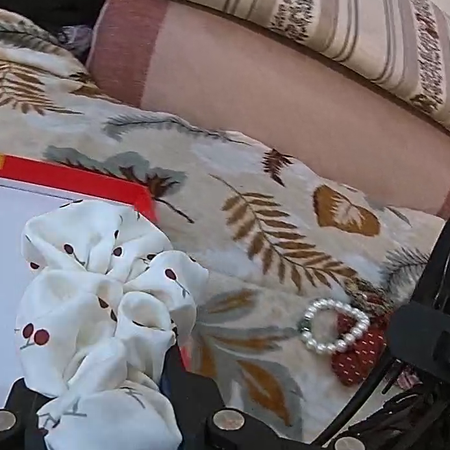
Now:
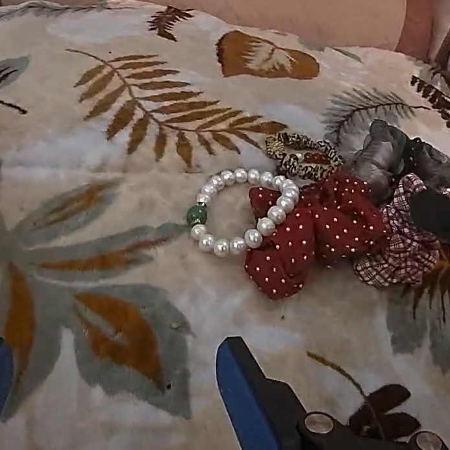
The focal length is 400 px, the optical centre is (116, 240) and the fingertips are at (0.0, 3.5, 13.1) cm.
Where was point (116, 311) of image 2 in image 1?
[262, 377]
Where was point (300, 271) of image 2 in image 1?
[367, 370]
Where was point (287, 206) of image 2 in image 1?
[363, 328]
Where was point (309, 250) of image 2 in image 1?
[373, 358]
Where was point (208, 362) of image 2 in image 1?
[311, 415]
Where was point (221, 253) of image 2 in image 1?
[319, 352]
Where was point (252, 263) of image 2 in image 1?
[336, 361]
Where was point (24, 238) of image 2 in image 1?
[204, 317]
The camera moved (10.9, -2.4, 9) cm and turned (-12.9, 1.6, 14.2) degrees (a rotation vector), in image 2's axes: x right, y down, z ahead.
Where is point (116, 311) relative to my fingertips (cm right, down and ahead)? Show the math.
Same point in image 1: (262, 377)
Lens distortion: too large to triangulate
Estimated depth: about 18.4 cm
Right of the camera = (x - centre x) * depth / focal length = (116 - 116) * 18.4 / 400 = 0.0 cm
Down from the camera = (y - centre y) * depth / focal length = (311 - 240) * 18.4 / 400 = 3.3 cm
Offset = (right, down, depth) - fingertips = (0.0, 3.3, 18.4) - (0.0, 3.5, 13.1) = (0.0, -0.2, 5.3) cm
Would the fingertips close on that exact spot? no
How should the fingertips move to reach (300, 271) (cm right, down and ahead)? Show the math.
Same point in image 1: (367, 370)
Lens distortion: too large to triangulate
Estimated depth: about 18.5 cm
Right of the camera: about 9.2 cm
Down from the camera: about 1.5 cm
Offset = (right, down, depth) - fingertips = (9.2, 1.5, 18.5) - (0.0, 3.5, 13.1) = (9.2, -2.0, 5.4) cm
Would the fingertips close on that exact spot? no
